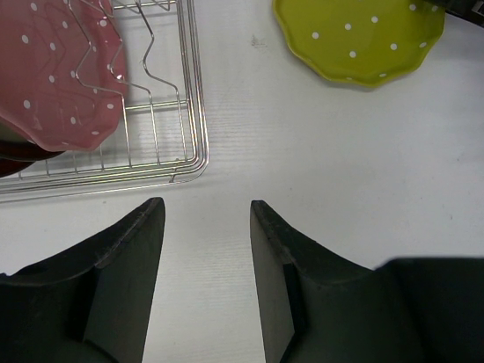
- For a person standing where the camera is and facing the same way, which hand, right or left, is nearer to the pink plate @ column 15, row 40?
- left
- The dish rack @ column 157, row 146 lands on which side, right or left, if the image is flipped top-to-bottom?
- left
- Is the yellow-green dotted plate @ column 349, row 16 more or less of a hazard to an arm working on the right side of the view than to one on the left?
- more
